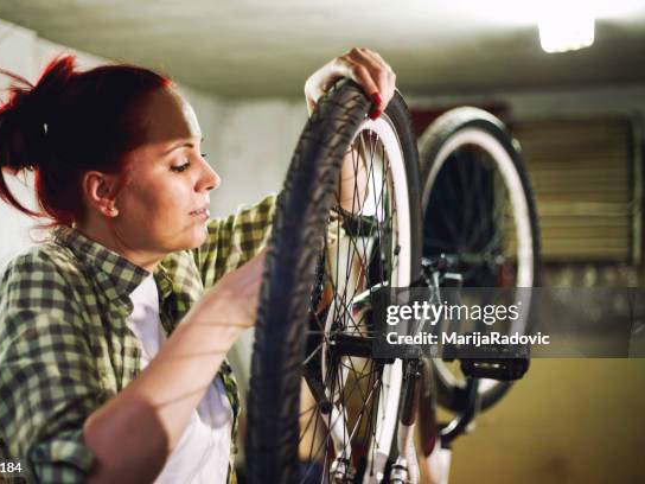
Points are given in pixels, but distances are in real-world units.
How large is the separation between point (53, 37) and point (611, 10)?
2787 millimetres

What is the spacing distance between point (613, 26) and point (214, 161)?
3.34m

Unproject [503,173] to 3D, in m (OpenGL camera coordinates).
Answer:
(0.49, 0.19, -1.84)

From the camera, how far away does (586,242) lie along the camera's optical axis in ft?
15.7

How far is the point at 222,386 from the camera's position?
3.21 feet

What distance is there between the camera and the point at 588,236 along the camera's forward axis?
4767mm

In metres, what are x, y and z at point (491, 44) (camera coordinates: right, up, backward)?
(0.91, 1.07, -3.64)

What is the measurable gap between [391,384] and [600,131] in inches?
163

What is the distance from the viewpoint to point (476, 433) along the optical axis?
2335 millimetres

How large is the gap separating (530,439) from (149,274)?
5.99 feet

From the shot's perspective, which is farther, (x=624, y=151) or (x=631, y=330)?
(x=624, y=151)

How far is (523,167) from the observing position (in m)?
1.84

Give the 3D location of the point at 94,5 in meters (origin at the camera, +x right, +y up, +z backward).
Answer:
(-1.01, 1.05, -2.94)

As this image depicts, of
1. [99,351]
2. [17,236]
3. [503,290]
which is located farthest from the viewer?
[17,236]

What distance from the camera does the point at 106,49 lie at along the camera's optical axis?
3.80 m

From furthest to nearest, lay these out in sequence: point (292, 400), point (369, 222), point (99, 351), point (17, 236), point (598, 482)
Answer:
point (17, 236) → point (598, 482) → point (369, 222) → point (99, 351) → point (292, 400)

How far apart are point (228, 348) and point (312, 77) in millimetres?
388

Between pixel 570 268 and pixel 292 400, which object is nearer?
pixel 292 400

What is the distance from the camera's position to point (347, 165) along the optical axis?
1.07 meters

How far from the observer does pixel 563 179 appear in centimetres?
485

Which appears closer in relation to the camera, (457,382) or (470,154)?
(457,382)

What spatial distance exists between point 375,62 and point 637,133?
4.48 meters

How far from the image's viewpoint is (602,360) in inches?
91.9
